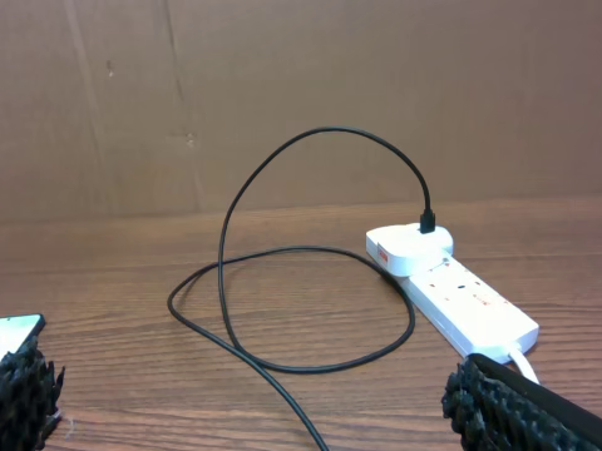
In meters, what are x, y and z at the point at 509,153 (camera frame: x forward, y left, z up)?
(0.596, -0.290, 0.101)

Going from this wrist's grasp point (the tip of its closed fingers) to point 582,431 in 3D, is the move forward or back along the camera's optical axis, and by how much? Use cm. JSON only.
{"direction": "back", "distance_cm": 2.9}

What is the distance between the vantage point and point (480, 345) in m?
0.322

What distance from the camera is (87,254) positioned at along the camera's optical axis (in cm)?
53.1

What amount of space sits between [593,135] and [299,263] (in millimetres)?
441

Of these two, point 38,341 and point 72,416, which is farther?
point 38,341

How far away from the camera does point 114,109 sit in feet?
1.886

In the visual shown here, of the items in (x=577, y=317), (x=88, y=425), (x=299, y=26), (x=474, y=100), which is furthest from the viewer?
(x=474, y=100)

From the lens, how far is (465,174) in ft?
2.004

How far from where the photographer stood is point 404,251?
395 mm

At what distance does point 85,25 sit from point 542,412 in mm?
640

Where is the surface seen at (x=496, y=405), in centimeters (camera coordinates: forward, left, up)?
(8.5, -3.9, -3.6)

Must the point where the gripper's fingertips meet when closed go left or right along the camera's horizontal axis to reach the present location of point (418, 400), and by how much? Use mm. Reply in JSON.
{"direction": "right", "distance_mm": 94}

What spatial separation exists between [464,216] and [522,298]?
0.185m

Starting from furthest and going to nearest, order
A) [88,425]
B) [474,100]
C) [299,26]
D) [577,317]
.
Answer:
[474,100], [299,26], [577,317], [88,425]

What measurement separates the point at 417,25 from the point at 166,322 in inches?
18.41

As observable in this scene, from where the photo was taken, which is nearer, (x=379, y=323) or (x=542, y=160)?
(x=379, y=323)

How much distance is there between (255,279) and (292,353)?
12.4 cm

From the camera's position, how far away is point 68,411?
30.2 centimetres

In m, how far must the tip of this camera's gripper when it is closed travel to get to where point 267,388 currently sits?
0.243

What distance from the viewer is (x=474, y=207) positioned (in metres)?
0.592

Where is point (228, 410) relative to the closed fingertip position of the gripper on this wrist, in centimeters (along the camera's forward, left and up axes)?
(20.6, 4.5, -10.4)

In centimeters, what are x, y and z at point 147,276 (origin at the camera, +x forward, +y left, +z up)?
(47.6, 18.5, -6.1)

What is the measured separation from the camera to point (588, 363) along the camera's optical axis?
32.8cm

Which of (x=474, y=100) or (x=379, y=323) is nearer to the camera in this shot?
(x=379, y=323)

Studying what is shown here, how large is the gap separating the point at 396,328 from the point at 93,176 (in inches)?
20.17

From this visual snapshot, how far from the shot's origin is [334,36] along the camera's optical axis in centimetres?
53.4
